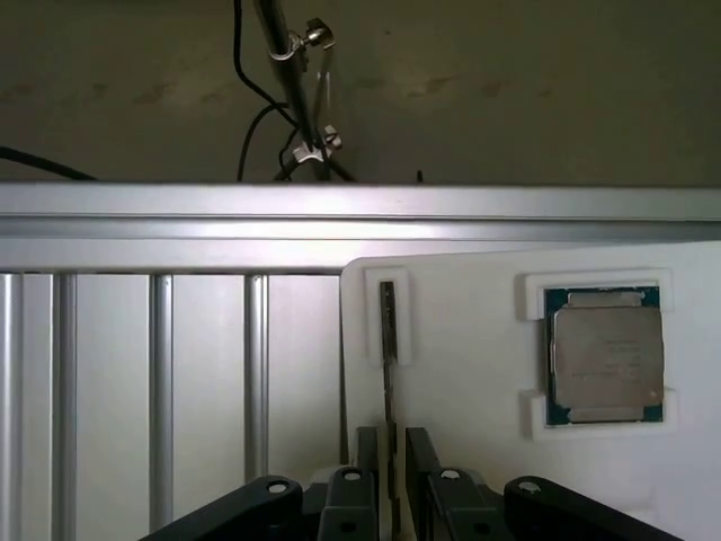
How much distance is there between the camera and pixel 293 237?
18.5 centimetres

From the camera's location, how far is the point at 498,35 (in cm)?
106.5

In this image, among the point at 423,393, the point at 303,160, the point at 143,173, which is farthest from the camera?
the point at 143,173

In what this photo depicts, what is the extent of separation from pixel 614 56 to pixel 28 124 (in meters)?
1.40

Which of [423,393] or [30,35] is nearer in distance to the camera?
[423,393]

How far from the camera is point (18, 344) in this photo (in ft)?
0.59

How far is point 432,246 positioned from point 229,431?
11.4cm

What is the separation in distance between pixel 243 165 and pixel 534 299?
37.45 inches

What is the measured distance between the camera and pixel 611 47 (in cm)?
107.3

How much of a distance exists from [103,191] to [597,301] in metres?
0.20

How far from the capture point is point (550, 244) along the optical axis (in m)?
0.19

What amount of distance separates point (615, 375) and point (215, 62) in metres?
1.11

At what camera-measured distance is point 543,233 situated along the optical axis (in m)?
0.19

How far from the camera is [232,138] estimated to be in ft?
3.36

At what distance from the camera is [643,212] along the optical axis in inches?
7.42

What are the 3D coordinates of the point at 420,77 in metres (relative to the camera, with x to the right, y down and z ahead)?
(0.146, -0.473, 1.052)

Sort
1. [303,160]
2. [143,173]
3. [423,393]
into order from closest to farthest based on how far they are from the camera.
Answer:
[423,393] → [303,160] → [143,173]

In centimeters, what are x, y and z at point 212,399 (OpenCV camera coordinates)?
(-6.1, 5.1, 18.3)

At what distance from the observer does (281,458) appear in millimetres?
183

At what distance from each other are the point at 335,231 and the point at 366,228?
0.044 feet

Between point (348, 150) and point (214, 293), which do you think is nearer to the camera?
point (214, 293)

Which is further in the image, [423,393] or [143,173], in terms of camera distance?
[143,173]

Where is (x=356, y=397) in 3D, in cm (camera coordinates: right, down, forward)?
(-0.1, 4.9, 17.9)
